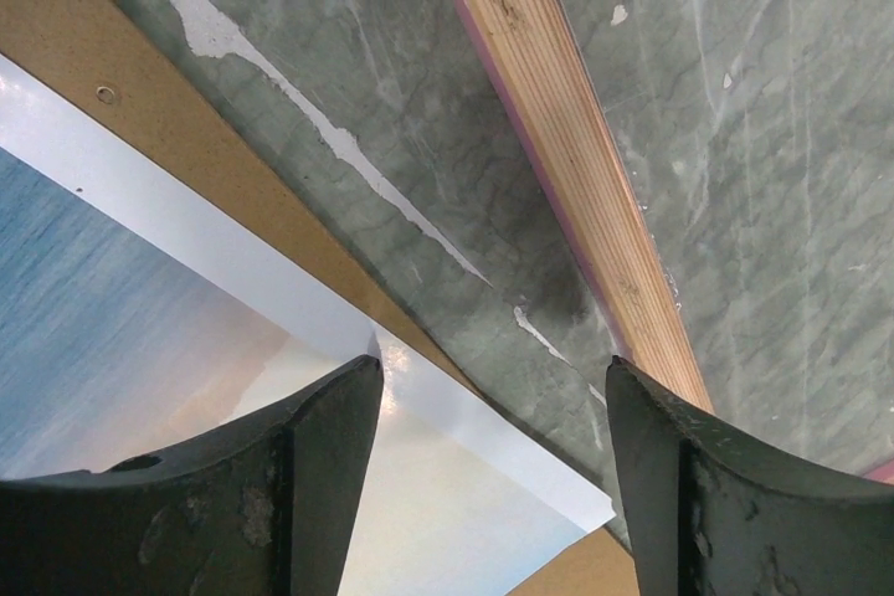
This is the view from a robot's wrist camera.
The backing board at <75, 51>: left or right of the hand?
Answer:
With the gripper as reference, the backing board at <75, 51> sits to the left.
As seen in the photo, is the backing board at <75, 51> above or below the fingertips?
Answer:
In the photo, the backing board at <75, 51> is above the fingertips.
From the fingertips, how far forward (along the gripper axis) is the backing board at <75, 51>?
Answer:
The gripper's remaining advance to be level with the backing board at <75, 51> is 2.3 cm.
